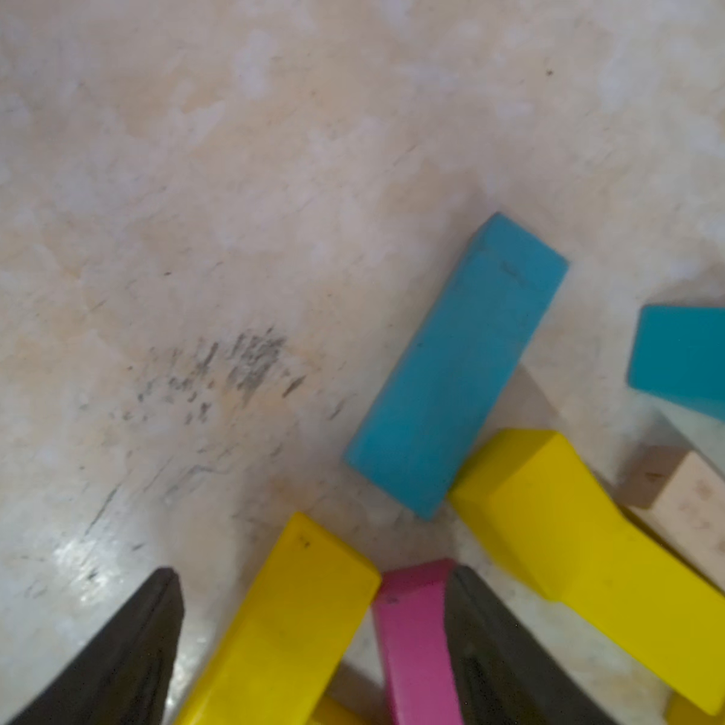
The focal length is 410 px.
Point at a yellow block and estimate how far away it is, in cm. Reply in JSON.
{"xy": [275, 627], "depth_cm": 11.1}
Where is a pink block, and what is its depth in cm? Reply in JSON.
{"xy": [411, 627], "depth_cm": 11.4}
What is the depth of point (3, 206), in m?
0.132
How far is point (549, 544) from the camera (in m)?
0.105
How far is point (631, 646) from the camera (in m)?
0.119
